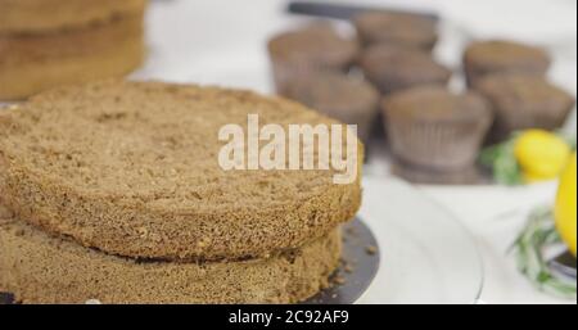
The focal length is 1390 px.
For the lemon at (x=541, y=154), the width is three centimetres.
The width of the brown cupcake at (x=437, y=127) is seven centimetres.
